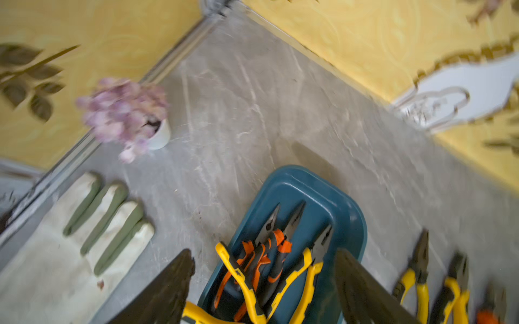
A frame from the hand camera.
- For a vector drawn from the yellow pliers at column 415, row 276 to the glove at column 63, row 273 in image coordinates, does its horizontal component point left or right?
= left
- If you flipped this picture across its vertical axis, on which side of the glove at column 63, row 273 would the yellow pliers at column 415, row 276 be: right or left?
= left
